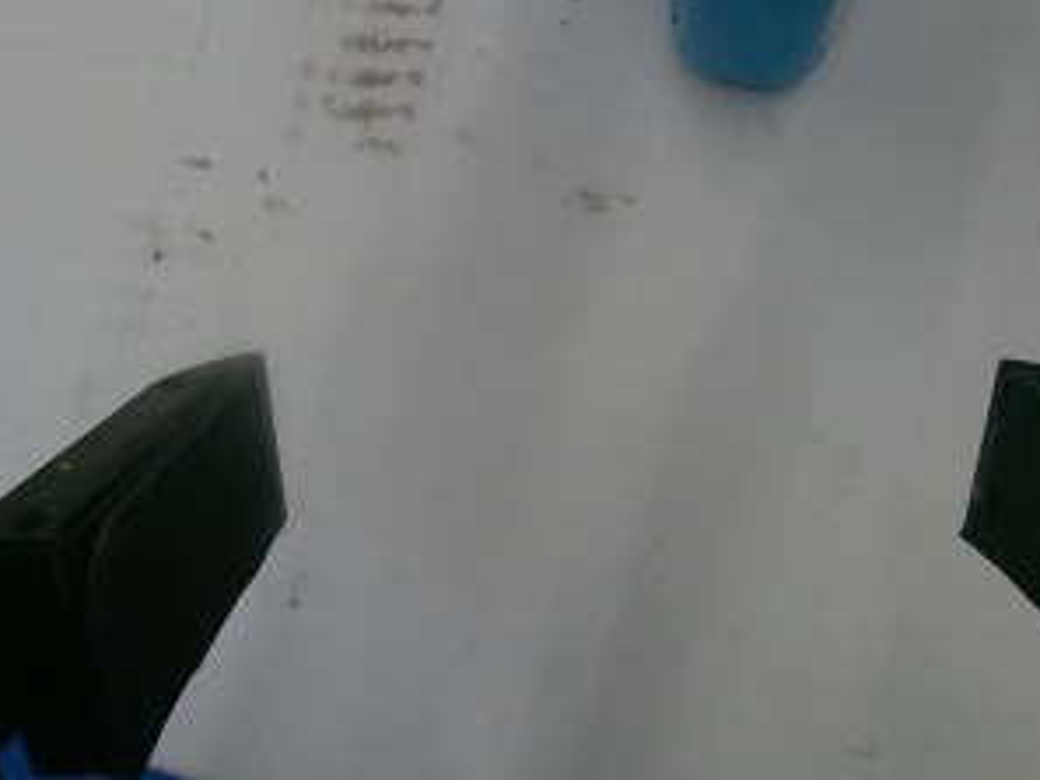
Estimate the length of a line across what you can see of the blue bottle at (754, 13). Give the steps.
Real span ~ 4.1 cm
Opposite edges: (674, 13), (842, 13)
Span in the image = 842 - 674 = 168 px
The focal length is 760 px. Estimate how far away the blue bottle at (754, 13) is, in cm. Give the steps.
Depth = focal length * real span / span in the image = 760 * 4.1 / 168 = 18.5 cm
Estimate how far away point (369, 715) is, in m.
0.213
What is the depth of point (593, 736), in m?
0.205
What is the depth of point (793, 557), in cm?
20.4
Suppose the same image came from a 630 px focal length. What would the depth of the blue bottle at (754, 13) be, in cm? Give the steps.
Depth = focal length * real span / span in the image = 630 * 4.1 / 168 = 15.4 cm
